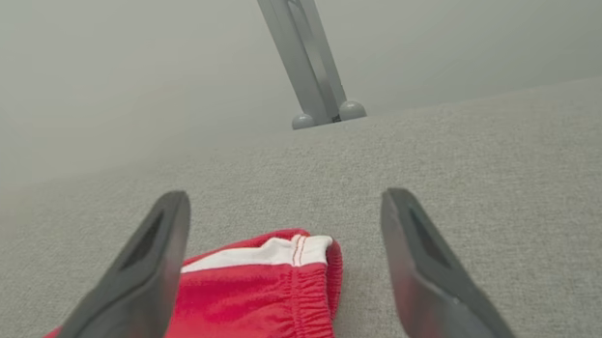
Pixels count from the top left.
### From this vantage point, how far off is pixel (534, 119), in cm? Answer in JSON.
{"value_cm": 33}

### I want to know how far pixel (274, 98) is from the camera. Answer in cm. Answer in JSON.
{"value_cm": 75}

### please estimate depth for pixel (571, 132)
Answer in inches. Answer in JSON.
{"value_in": 12}

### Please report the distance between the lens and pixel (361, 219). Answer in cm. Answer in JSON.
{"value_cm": 29}

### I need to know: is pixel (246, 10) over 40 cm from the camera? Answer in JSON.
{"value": true}

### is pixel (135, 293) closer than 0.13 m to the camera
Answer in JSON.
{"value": true}

